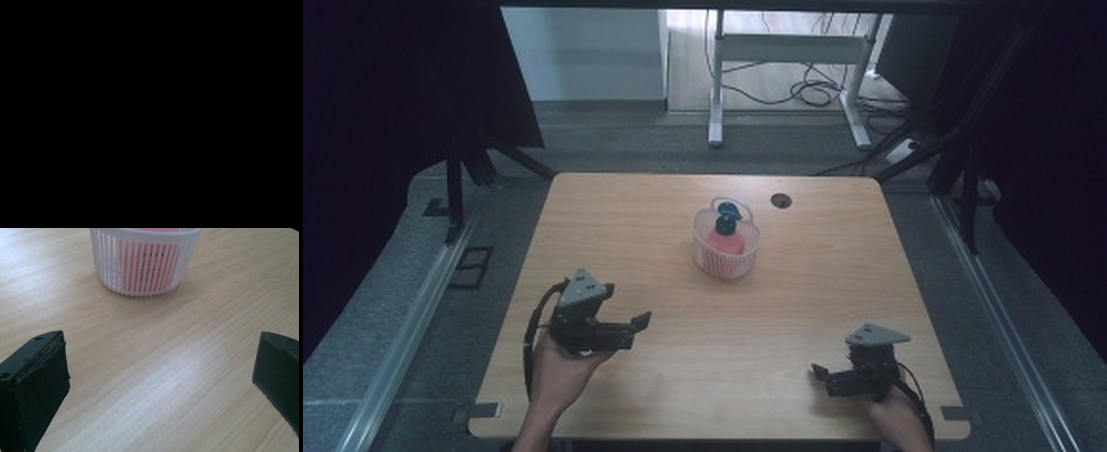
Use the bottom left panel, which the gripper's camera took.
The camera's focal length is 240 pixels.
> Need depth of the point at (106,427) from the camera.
21.6 cm
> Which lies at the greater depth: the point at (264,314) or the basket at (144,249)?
the point at (264,314)
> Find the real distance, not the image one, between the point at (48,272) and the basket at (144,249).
15.9 cm
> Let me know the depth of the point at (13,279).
32.6 cm
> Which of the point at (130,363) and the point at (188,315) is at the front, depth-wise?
the point at (130,363)
